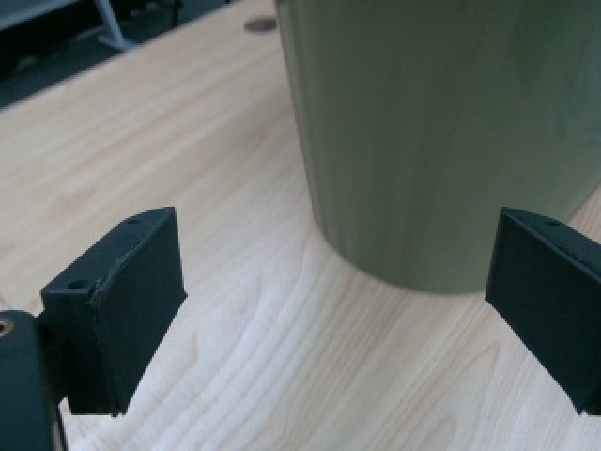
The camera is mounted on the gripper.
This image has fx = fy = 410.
<question>I need to know: is the surface at (32, 228) over 66 centimeters from the camera?</question>
<answer>no</answer>
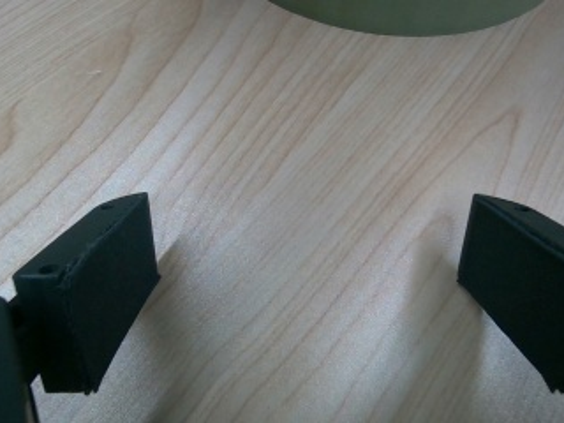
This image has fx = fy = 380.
<question>I need to know: is the surface at (416, 304) over 4.1 centimeters from the camera?</question>
<answer>yes</answer>
